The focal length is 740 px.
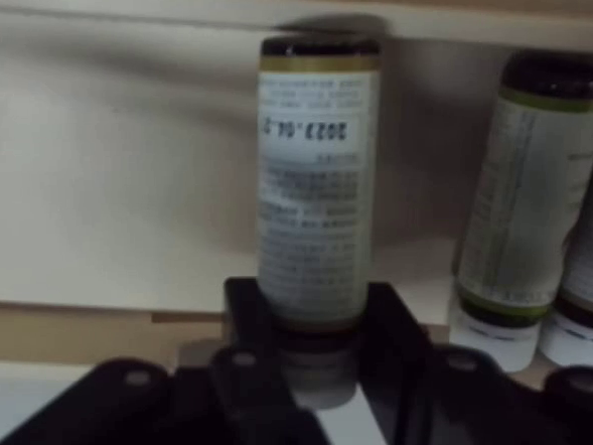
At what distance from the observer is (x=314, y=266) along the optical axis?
155 millimetres

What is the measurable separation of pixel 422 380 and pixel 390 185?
74 mm

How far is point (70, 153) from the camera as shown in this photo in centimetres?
18.1

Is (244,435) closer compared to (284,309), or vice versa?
(244,435)

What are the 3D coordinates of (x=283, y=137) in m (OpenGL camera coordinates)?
(-0.003, 0.017, -0.149)

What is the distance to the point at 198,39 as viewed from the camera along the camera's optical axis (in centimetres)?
17.5

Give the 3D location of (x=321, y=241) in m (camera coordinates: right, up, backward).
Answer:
(0.005, -0.004, -0.153)

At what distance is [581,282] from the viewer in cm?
20.0

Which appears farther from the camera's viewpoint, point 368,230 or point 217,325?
point 217,325

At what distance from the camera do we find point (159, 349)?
0.193 m

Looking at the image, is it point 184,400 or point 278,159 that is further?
point 278,159

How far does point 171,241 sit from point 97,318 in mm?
30

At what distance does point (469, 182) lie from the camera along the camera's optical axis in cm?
20.3

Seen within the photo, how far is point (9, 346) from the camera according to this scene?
18.2 cm

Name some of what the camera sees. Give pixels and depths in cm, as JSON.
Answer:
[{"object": "bottle", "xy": [319, 193], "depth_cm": 14.9}, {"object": "divider", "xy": [135, 2], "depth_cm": 15.2}]

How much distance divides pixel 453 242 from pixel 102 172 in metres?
0.096

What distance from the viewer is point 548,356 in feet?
0.707

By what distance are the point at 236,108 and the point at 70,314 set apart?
73mm
